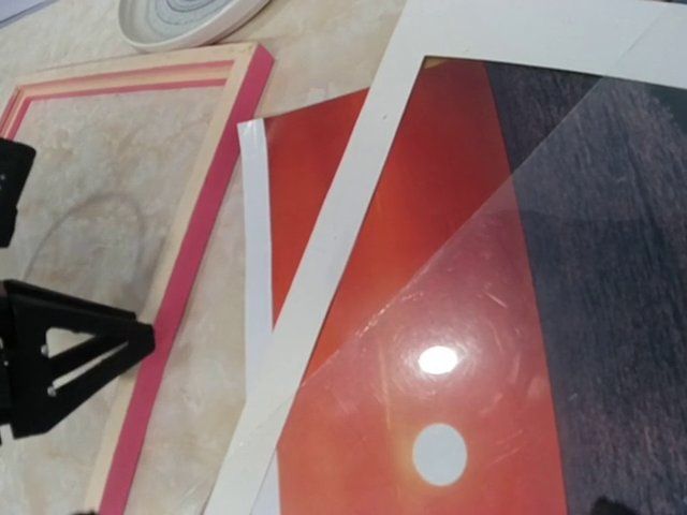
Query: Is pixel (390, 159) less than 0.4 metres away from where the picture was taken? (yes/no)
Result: Yes.
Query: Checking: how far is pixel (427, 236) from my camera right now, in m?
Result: 0.260 metres.
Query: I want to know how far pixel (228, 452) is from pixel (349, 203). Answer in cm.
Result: 14.3 centimetres.
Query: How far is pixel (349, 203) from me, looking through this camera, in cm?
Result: 28.4 centimetres.
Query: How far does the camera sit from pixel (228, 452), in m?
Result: 0.269 metres.
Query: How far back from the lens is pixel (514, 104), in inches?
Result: 10.3 inches.
